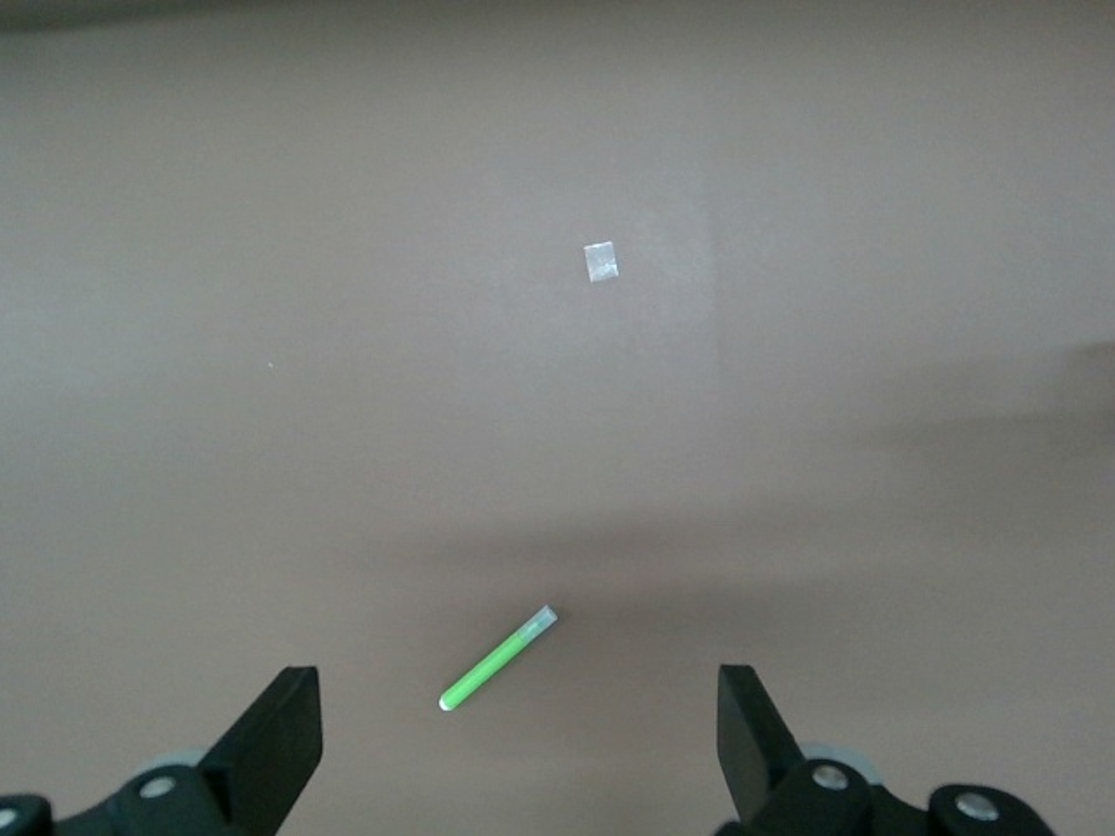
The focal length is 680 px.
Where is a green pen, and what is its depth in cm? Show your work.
Location: (516, 643)
Edges: (441, 707), (553, 611)
Size in pixels = sqrt((553 - 441)**2 + (707 - 611)**2) = 148 px
True size ~ 13.5 cm
Depth = focal length * true size / size in pixels = 680 * 13.5 / 148 = 62.0 cm
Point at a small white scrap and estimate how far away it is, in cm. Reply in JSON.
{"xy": [598, 253], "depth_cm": 56.2}
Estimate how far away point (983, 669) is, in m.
0.57
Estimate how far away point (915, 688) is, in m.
0.57
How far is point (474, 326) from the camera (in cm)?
57.7
